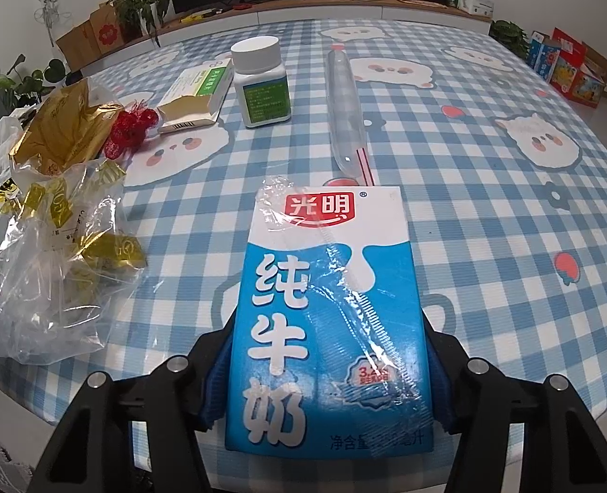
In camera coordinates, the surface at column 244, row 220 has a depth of 17 centimeters.
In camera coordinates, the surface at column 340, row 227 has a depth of 11 centimeters.
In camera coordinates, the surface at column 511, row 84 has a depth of 26 centimeters.
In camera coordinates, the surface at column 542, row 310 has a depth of 12 centimeters.
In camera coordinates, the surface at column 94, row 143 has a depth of 24 centimeters.
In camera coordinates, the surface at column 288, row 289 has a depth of 10 centimeters.
